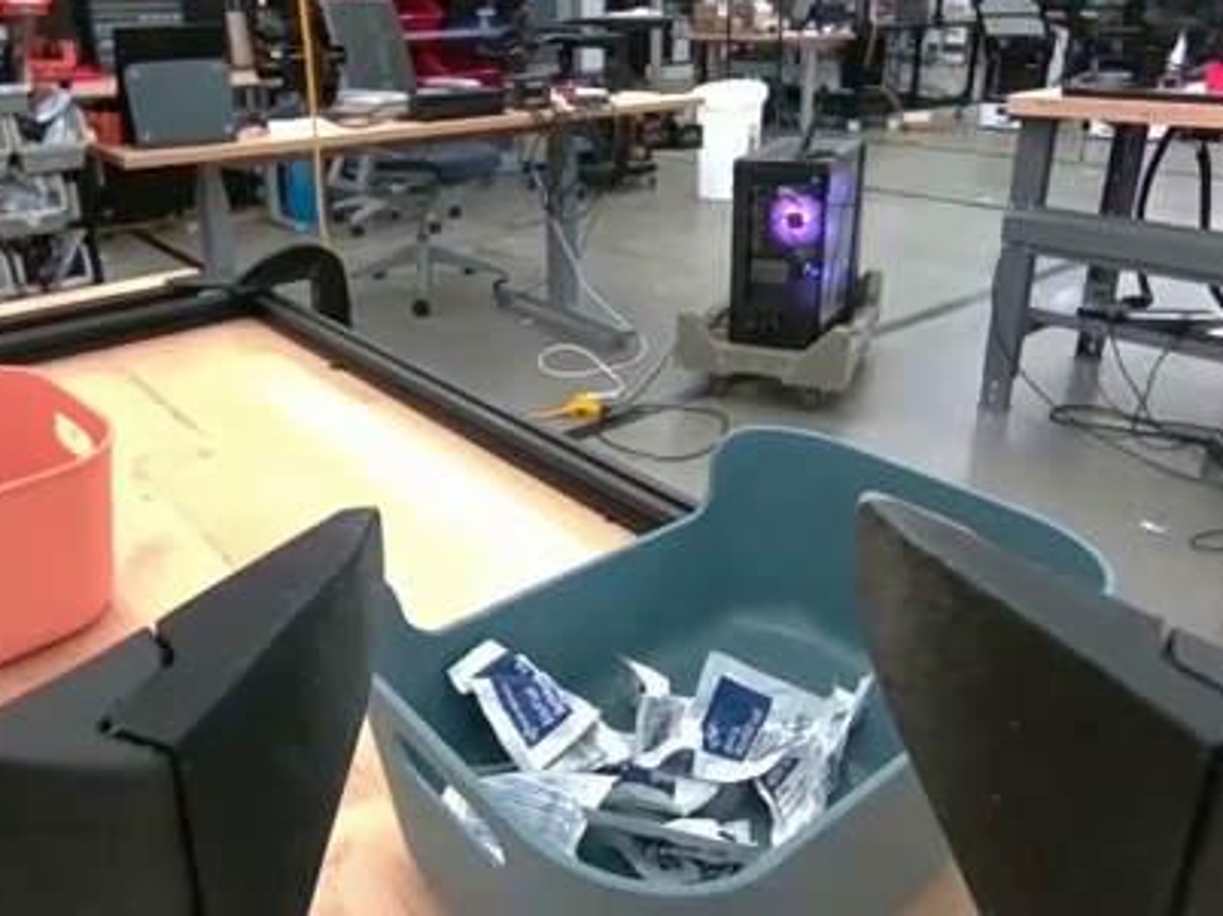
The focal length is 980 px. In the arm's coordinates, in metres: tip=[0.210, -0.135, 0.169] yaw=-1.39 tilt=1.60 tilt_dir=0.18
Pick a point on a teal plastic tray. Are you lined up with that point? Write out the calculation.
Teal plastic tray: pixel (774, 546)
Where the gripper would land if it went straight down: below the picture
Error right in the picture ≈ 0.085 m
Error up in the picture ≈ 0.241 m
Picture right, in the arm's axes = (cos(yaw), sin(yaw)) = (cos(-1.39), sin(-1.39)) = (0.180, -0.984)
Picture up, in the arm's axes = (-sin(yaw), cos(yaw)) = (0.984, 0.180)
Move = error right × picture right + error up × picture up = 0.085 × (0.180, -0.984) + 0.241 × (0.984, 0.180) = (0.252, -0.040) m
New position = tip + move = (0.210, -0.135) + (0.252, -0.040) = (0.462, -0.175) m
Length of the move = √(0.252² + (-0.040)²) = 0.255 m
Lined up (within 0.02 m)? 0.255 ≥ 0.02, so no
